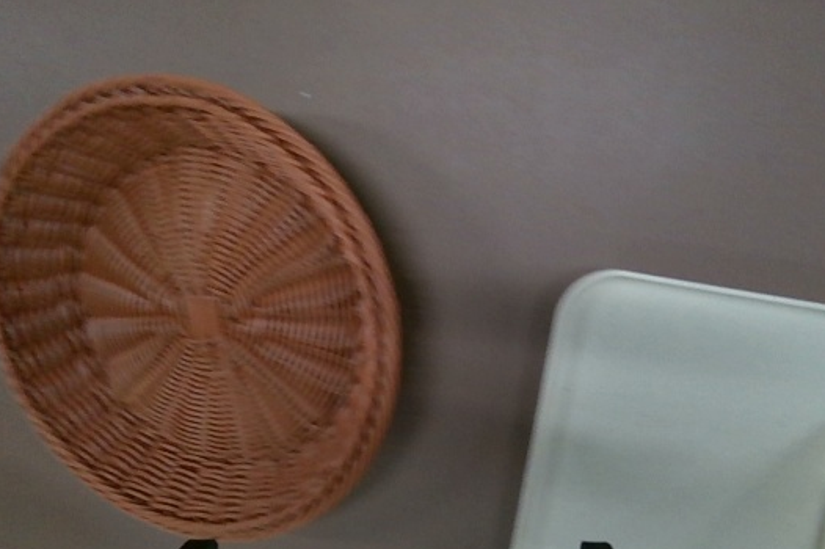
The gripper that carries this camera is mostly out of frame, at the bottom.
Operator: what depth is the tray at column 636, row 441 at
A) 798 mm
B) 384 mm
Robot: B
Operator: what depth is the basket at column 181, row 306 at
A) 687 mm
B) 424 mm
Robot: B
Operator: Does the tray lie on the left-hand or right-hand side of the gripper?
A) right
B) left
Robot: A
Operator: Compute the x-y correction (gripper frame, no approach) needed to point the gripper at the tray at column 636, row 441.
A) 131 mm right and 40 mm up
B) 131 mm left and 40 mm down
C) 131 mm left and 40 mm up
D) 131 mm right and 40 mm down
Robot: D
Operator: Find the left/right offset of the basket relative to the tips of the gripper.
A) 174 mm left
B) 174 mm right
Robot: A
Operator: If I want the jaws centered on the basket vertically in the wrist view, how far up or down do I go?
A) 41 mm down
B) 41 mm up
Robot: B
